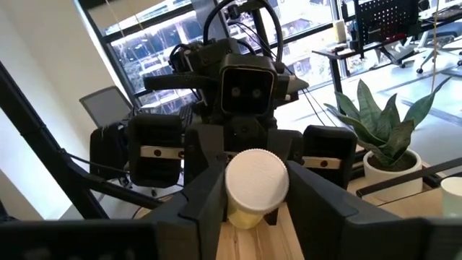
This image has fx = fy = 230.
**Question:** Edge to edge, how wide is the white cap near 255,176?
**Answer:** Just about 0.026 m.

**Question:** What depth would a depth sensor at the camera report for the white cap near 255,176?
**Answer:** It's about 0.097 m away.

